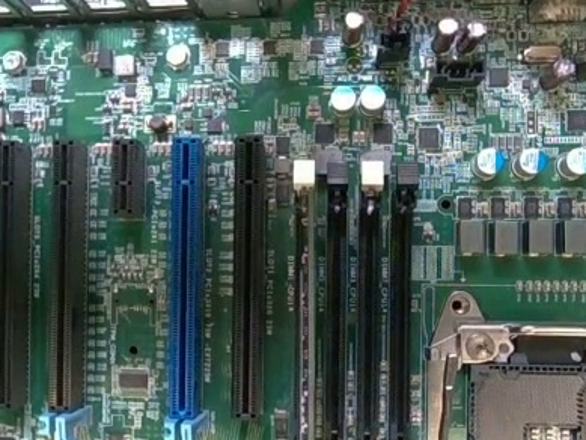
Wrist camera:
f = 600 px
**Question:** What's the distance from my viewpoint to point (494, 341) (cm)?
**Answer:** 18.5 centimetres

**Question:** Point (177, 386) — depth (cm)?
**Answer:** 18.4 centimetres

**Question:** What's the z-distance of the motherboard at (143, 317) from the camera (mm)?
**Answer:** 197 millimetres

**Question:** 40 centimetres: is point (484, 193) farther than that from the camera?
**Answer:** no

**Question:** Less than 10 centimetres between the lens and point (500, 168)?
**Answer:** no

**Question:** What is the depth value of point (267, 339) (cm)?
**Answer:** 19.4 centimetres

